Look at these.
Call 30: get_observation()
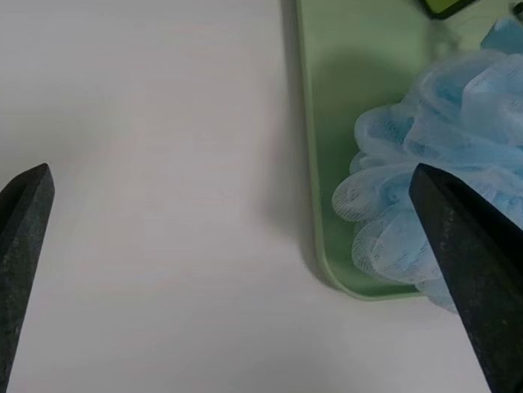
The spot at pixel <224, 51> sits 30.0 centimeters from the camera.
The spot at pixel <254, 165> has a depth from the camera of 30.1 centimeters.
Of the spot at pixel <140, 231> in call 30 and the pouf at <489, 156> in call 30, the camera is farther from the spot at pixel <140, 231> in call 30.
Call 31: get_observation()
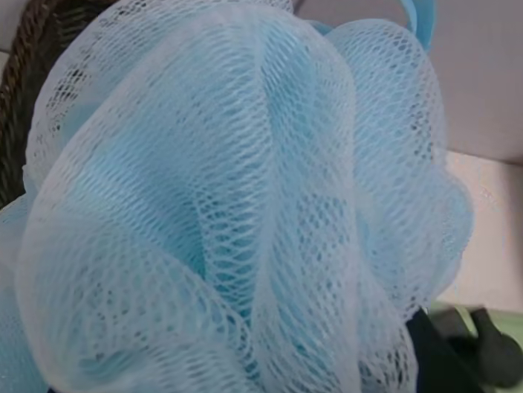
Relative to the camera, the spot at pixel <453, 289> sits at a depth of 46.9 centimeters.
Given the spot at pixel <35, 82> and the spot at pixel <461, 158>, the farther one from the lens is the spot at pixel <461, 158>.
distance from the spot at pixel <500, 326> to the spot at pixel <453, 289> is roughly 5.1 centimeters
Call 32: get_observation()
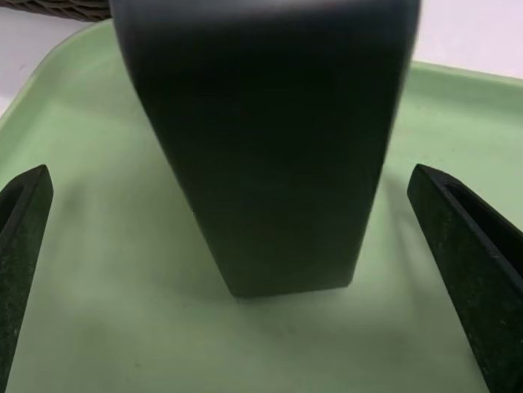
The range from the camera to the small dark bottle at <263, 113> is 6.5 centimeters.
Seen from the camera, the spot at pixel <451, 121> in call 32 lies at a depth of 16.6 centimeters.
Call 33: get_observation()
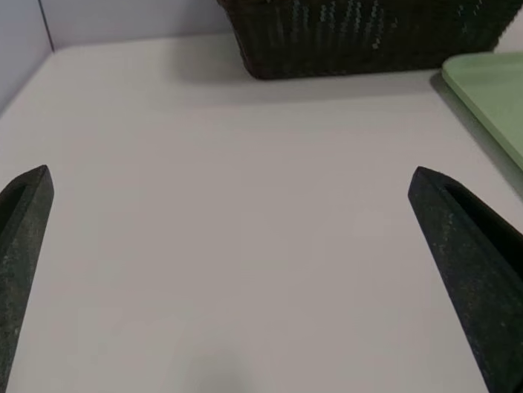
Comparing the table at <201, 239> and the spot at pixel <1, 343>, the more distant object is the table at <201, 239>.
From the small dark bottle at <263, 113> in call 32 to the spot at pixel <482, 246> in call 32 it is 5.7 centimeters.
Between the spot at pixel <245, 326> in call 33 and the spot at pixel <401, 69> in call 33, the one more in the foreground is the spot at pixel <245, 326> in call 33.
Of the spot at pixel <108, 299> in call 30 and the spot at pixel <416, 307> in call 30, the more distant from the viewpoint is the spot at pixel <416, 307> in call 30.
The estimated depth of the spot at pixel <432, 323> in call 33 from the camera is 25.1 centimeters.
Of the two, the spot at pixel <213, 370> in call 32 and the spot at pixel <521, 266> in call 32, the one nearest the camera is the spot at pixel <521, 266> in call 32.
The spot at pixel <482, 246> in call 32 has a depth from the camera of 9.8 centimeters.
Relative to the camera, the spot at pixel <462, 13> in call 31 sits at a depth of 36.0 centimeters.
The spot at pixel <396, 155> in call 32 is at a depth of 16.2 centimeters.
